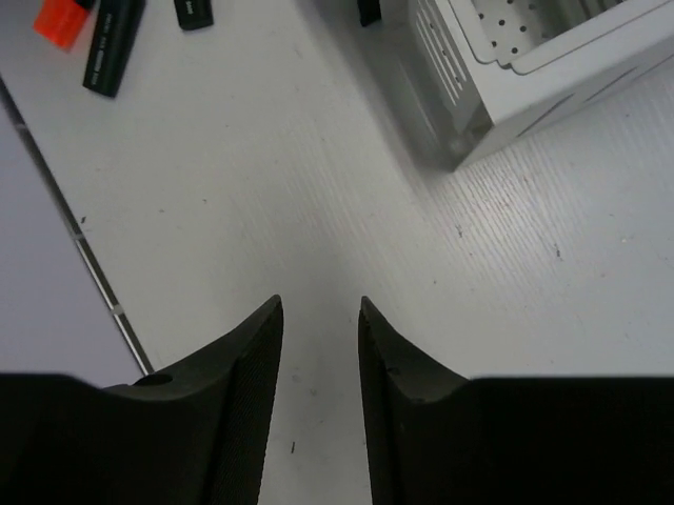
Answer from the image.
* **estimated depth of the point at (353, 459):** 296 mm.
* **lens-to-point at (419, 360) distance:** 89 mm.
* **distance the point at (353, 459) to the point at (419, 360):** 240 mm.
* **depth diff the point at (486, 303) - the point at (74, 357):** -51 mm.
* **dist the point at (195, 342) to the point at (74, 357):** 104 mm.
